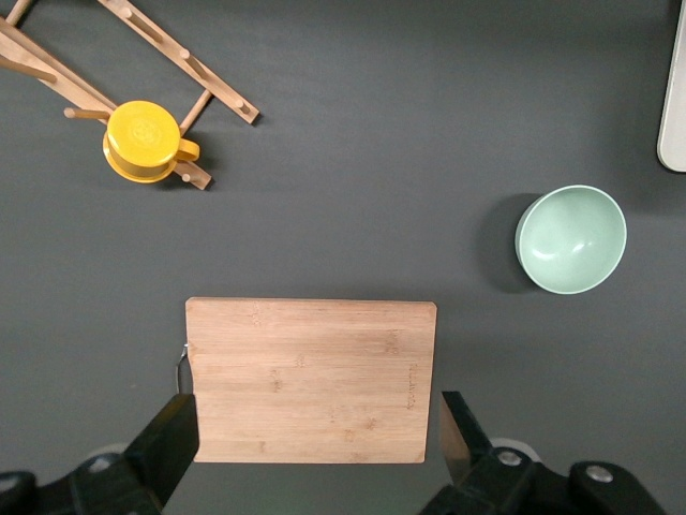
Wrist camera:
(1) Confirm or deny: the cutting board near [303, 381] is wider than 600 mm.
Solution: No
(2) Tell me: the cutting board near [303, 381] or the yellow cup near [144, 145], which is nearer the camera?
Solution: yellow cup
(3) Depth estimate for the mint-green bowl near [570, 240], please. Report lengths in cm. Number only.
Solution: 54
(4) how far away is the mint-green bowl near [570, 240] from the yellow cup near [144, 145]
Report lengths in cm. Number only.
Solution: 52
